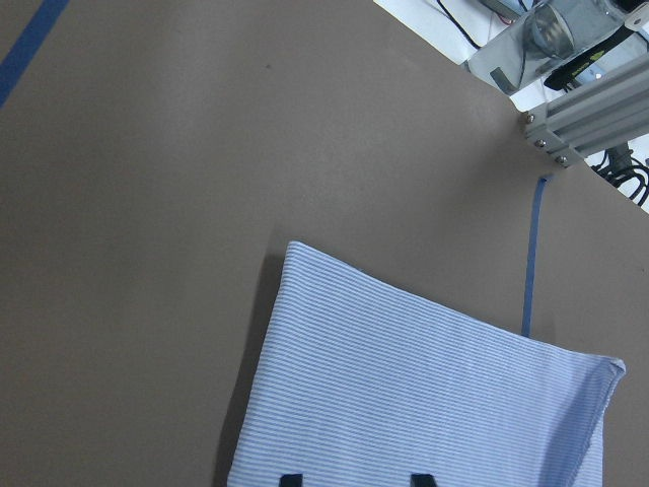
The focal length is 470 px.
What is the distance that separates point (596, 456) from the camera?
0.402m

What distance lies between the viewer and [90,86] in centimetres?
25.5

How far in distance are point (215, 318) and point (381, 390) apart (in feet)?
0.393

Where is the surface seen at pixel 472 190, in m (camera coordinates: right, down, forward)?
(0.125, -0.048, 0.400)

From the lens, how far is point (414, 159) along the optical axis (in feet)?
1.220

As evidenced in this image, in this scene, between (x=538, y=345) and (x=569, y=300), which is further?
(x=569, y=300)

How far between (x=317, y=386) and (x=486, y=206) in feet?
0.724

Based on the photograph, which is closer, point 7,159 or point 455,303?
point 7,159

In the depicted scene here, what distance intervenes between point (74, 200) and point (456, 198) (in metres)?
0.279

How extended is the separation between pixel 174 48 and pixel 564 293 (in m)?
0.382

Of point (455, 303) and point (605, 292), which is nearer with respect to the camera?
point (455, 303)

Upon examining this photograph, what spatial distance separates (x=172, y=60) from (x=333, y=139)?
11.5 cm

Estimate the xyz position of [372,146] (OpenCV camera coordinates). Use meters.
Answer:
(0.036, -0.074, 0.352)

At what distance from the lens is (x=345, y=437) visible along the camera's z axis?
28.5cm

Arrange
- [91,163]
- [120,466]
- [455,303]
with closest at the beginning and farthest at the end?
[120,466] → [91,163] → [455,303]

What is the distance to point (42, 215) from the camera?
0.752 feet

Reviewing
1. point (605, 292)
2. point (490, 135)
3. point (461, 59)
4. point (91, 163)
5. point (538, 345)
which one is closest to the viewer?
point (91, 163)

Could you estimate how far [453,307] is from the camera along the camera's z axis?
36.0 cm

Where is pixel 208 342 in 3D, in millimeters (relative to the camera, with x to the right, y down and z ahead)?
(-64, 52, 257)

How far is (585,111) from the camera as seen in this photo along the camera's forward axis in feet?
1.325

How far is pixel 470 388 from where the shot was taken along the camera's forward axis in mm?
346

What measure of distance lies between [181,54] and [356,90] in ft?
0.429

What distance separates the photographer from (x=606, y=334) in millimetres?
456
